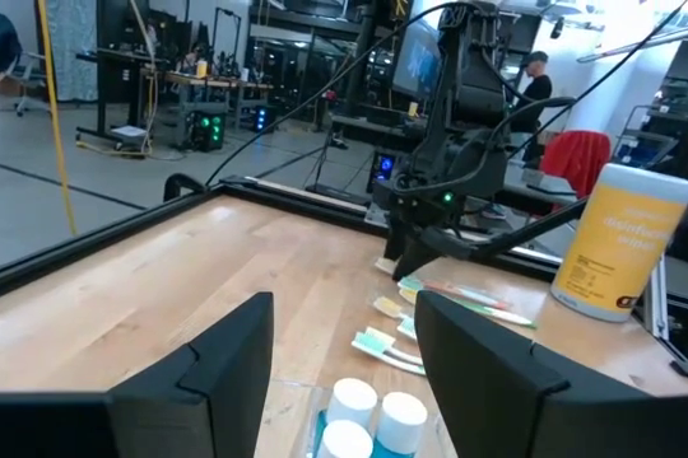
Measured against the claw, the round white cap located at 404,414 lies right.
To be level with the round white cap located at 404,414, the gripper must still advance 7 cm.
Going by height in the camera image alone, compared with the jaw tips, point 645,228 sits higher.
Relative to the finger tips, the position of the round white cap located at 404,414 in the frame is lower.
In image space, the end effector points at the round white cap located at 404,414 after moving down.
